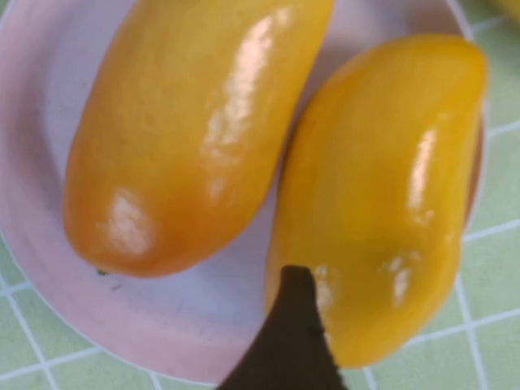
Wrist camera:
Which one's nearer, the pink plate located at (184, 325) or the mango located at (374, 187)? The mango.
